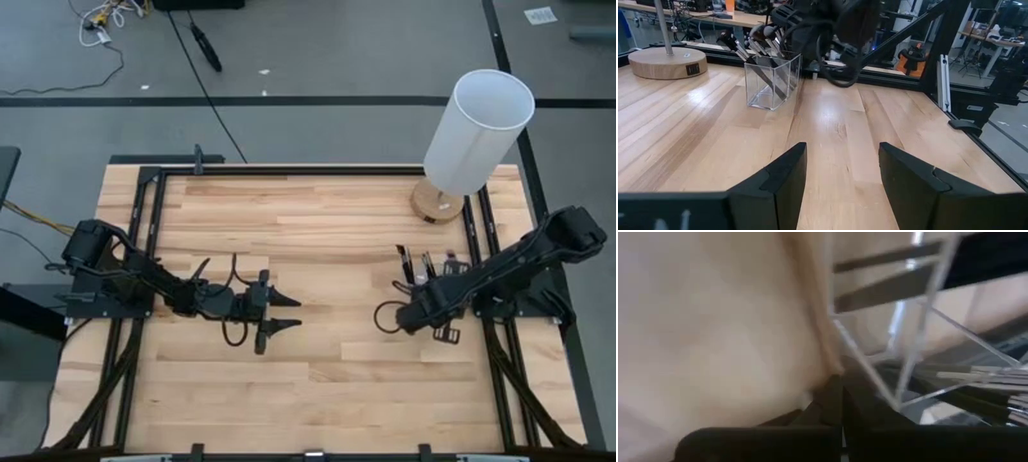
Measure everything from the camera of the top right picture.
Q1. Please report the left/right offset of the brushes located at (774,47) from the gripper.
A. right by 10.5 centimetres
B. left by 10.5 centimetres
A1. B

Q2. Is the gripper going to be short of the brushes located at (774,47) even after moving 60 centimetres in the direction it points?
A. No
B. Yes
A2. A

